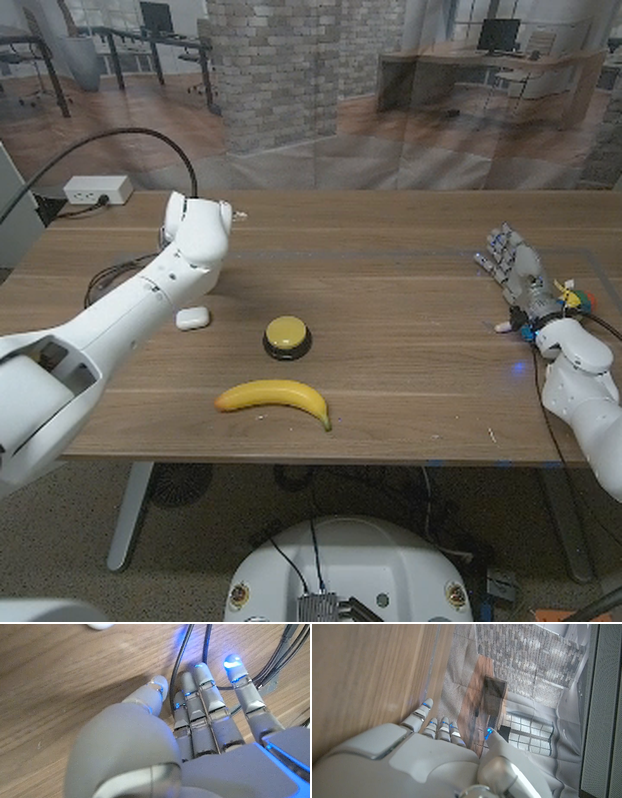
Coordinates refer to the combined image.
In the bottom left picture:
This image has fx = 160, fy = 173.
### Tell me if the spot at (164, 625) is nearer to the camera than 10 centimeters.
No.

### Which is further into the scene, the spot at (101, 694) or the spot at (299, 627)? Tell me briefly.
That's the spot at (299, 627).

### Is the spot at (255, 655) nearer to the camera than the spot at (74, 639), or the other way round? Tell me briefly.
The spot at (74, 639) is closer.

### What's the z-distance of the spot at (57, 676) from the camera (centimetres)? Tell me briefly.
Approximately 13.6 centimeters.

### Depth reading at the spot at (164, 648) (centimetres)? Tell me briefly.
It's 15.8 centimeters away.

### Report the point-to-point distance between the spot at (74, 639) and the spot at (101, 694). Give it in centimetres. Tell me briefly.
4.8 centimeters or so.

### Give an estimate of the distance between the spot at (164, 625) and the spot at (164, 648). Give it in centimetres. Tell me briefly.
Roughly 1.8 centimeters in a straight line.

